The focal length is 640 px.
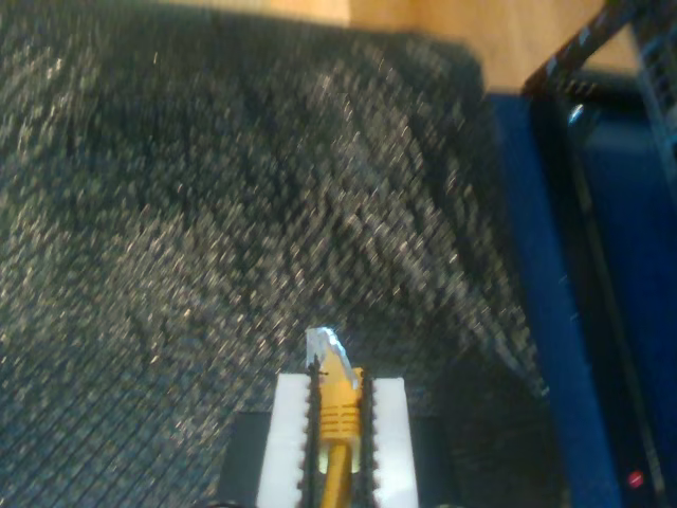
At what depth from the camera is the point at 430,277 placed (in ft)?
1.52

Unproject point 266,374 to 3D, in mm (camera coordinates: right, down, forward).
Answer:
(-50, 76, 401)

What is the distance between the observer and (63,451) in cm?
34.8

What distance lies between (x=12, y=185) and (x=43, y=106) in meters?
0.05

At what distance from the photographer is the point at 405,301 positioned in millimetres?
452

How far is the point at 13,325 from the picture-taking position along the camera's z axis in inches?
14.02

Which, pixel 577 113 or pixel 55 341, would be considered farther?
pixel 577 113

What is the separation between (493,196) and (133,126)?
268 millimetres

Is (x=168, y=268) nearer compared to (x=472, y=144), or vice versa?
(x=168, y=268)

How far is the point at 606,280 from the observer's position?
54.0cm

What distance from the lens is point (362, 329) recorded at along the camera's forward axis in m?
0.43

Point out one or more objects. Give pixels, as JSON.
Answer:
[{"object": "cable", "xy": [339, 407]}]

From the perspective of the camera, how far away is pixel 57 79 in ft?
1.30

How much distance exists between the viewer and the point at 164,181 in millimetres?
406

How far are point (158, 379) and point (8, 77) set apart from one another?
201 mm

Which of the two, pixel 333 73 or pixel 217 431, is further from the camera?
pixel 333 73

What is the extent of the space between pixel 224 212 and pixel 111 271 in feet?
0.26

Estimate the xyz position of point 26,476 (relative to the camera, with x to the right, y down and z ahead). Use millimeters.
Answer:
(-167, 118, 339)
